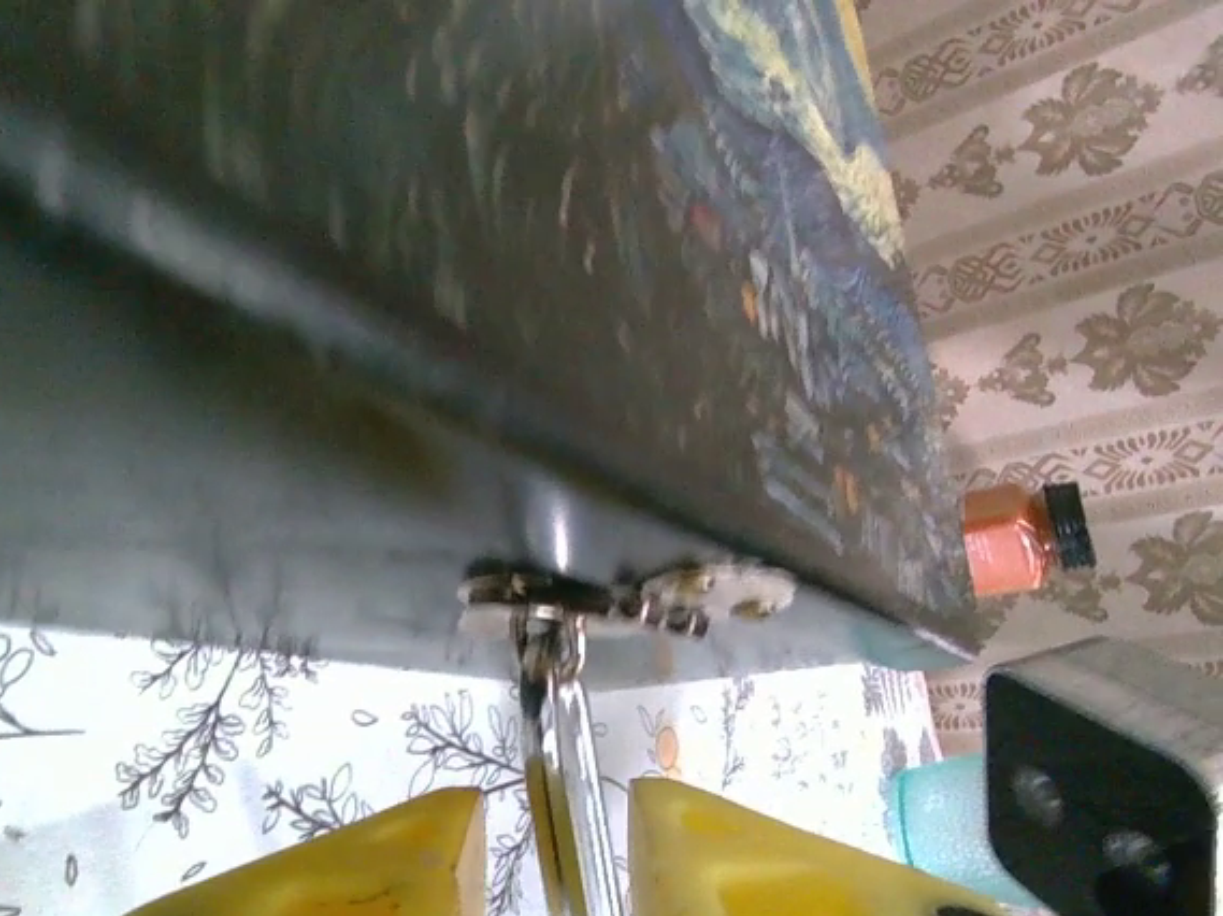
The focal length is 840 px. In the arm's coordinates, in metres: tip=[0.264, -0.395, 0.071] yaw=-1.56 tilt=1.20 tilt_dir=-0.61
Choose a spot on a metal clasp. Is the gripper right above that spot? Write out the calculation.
Metal clasp: pixel (622, 592)
Spot straight below the gripper: (558, 823)
Error right in the picture ≈ -0.009 m, ignoring height (the point only appears right of the landing spot because of the viewpoint)
Error up in the picture ≈ 0.022 m
Picture right, in the arm's axes = (cos(yaw), sin(yaw)) = (cos(-1.56), sin(-1.56)) = (0.011, -1.000)
Picture up, in the arm's axes = (-sin(yaw), cos(yaw)) = (1.000, 0.011)
Move = error right * picture right + error up * picture up = -0.009 * (0.011, -1.000) + 0.022 * (1.000, 0.011) = (0.022, 0.009) m
New position = tip + move = (0.264, -0.395) + (0.022, 0.009) = (0.286, -0.386) m
Length of the move = sqrt(0.022^2 + 0.009^2) = 0.024 m
Lined up (within 0.02 m)? 0.024 >= 0.02, so no
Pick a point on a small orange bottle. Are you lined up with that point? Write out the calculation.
Small orange bottle: pixel (1009, 542)
Spot straight below the gripper: (558, 823)
Error right in the picture ≈ 0.330 m
Error up in the picture ≈ 0.133 m
Picture right, in the arm's axes = (cos(yaw), sin(yaw)) = (cos(-1.56), sin(-1.56)) = (0.011, -1.000)
Picture up, in the arm's axes = (-sin(yaw), cos(yaw)) = (1.000, 0.011)
Move = error right * picture right + error up * picture up = 0.330 * (0.011, -1.000) + 0.133 * (1.000, 0.011) = (0.137, -0.329) m
New position = tip + move = (0.264, -0.395) + (0.137, -0.329) = (0.401, -0.724) m
Length of the move = sqrt(0.137^2 + (-0.329)^2) = 0.356 m
Lined up (within 0.02 m)? 0.356 >= 0.02, so no
